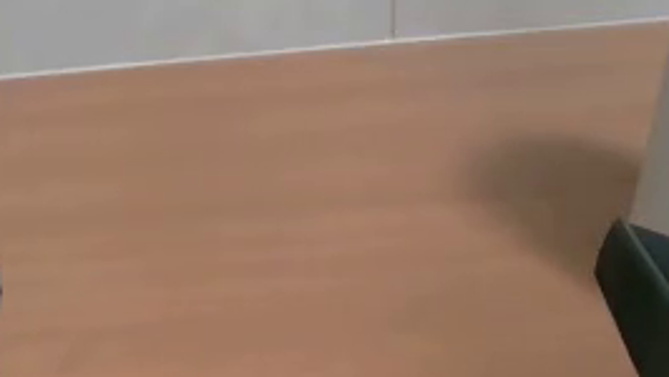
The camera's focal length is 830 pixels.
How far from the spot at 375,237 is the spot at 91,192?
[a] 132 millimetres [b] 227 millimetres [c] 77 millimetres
b
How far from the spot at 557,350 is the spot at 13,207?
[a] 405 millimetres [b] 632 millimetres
a
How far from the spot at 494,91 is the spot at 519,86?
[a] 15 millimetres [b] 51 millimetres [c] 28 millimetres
c
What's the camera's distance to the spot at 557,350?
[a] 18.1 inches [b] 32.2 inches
a
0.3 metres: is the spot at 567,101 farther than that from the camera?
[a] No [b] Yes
b
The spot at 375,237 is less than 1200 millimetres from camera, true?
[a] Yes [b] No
a
